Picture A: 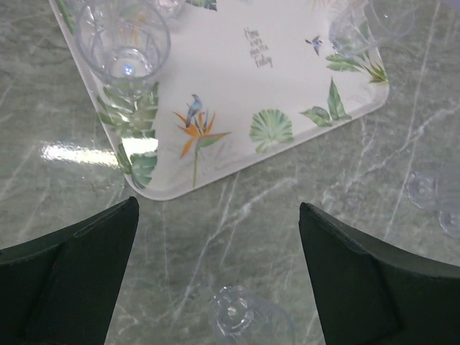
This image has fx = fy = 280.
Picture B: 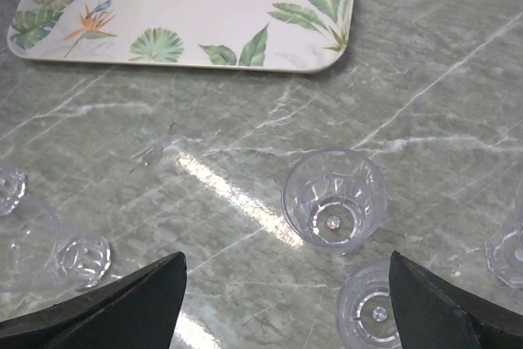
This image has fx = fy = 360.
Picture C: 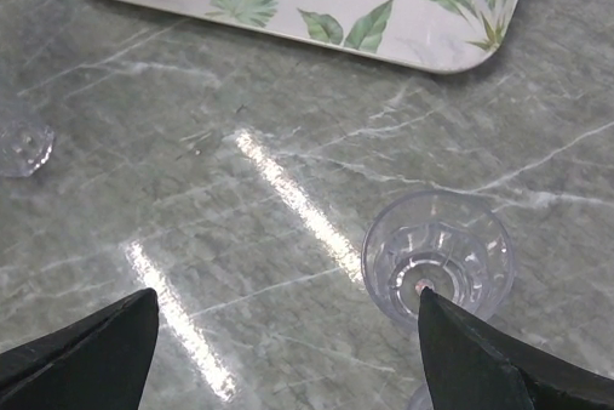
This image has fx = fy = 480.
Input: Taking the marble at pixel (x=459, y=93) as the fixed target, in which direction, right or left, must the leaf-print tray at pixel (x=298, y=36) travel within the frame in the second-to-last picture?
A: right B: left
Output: A
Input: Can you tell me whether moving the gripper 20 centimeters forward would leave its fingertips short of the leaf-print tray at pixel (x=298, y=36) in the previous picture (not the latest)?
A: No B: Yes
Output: B
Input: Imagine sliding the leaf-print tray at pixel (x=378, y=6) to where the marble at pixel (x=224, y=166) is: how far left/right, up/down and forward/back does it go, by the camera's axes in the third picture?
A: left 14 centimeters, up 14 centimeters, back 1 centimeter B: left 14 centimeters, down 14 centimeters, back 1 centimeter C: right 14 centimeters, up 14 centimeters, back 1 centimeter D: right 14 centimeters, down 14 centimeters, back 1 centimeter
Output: B
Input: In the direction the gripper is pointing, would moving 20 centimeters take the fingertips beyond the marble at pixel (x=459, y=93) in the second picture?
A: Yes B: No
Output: B
